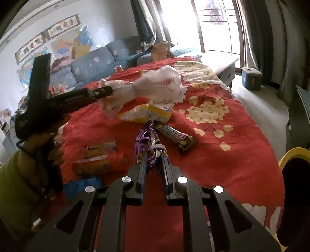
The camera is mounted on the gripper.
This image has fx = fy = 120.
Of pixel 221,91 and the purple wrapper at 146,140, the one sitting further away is pixel 221,91.
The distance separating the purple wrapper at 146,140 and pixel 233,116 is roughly 160 mm.
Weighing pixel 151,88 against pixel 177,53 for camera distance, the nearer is pixel 151,88.
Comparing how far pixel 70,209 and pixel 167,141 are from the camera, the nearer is pixel 70,209.
